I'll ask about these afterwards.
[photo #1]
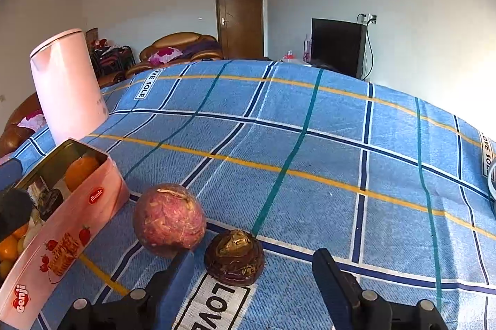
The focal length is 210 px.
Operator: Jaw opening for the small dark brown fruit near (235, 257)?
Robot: I'd estimate 0.037m.
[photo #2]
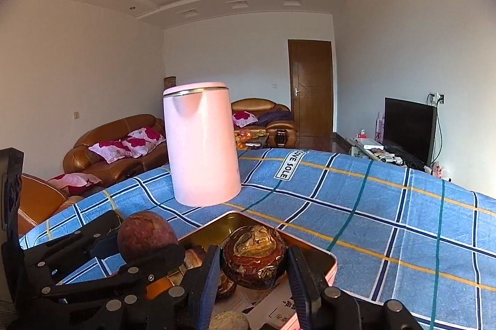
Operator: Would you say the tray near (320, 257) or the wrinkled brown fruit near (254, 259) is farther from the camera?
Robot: Farther: the tray
